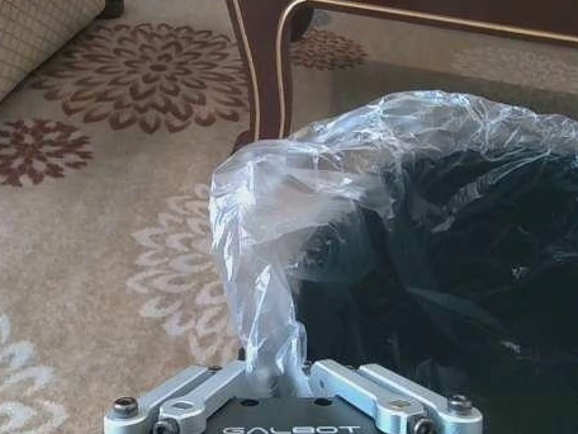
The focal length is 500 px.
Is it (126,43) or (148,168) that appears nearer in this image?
(148,168)

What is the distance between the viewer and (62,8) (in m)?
1.068

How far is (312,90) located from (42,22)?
0.604 metres

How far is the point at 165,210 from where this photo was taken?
79.9cm

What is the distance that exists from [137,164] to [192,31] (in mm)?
667

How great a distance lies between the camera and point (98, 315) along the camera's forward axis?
61.9 centimetres

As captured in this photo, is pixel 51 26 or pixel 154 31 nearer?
pixel 51 26

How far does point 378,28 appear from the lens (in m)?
1.622

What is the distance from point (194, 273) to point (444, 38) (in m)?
1.282

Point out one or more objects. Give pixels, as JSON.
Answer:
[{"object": "trash bin", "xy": [501, 272]}]

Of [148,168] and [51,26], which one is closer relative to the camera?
[148,168]

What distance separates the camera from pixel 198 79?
3.859 feet

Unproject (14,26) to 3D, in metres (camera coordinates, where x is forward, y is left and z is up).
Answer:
(0.892, 0.503, 0.351)

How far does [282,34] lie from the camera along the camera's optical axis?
74.2 centimetres

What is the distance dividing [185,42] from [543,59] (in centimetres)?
108.8

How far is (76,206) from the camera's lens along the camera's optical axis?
30.50 inches

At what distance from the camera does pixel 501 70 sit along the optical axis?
1490mm

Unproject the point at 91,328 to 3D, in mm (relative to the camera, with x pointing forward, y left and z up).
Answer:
(604, 247, -139)
